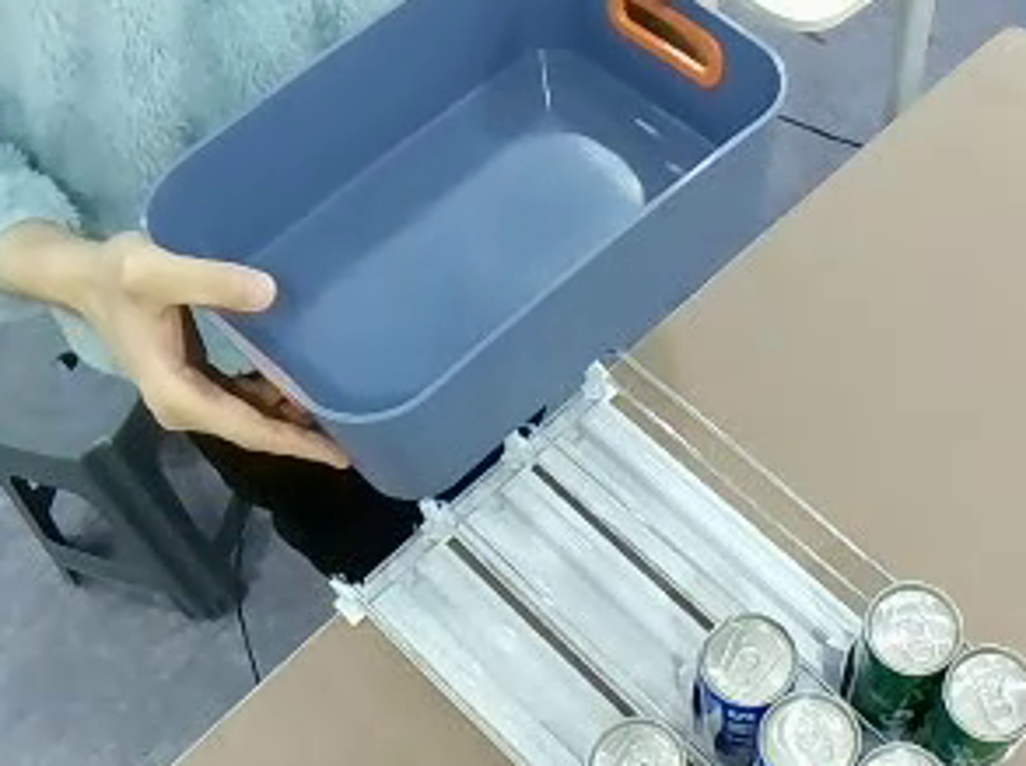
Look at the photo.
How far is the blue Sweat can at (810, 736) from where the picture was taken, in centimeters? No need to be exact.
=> The depth is 62 centimeters.
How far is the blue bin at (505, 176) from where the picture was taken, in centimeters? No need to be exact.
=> The depth is 69 centimeters.
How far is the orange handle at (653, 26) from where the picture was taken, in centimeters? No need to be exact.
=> The depth is 65 centimeters.
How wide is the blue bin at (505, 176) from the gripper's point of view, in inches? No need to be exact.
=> Roughly 12 inches.
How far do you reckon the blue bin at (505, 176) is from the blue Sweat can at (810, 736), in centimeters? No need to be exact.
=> They're about 35 centimeters apart.
